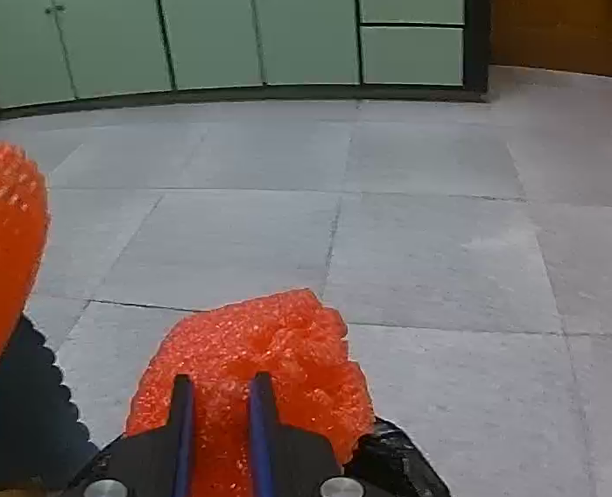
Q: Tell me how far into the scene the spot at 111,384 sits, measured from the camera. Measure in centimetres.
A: 90.6 cm.
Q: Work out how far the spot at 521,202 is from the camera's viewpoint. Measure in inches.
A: 52.4 in.
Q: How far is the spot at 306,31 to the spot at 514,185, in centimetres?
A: 92.6 cm.
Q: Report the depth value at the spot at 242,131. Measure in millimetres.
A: 1783 mm.
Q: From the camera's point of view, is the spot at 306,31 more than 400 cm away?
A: No.
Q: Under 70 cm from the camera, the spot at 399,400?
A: No.
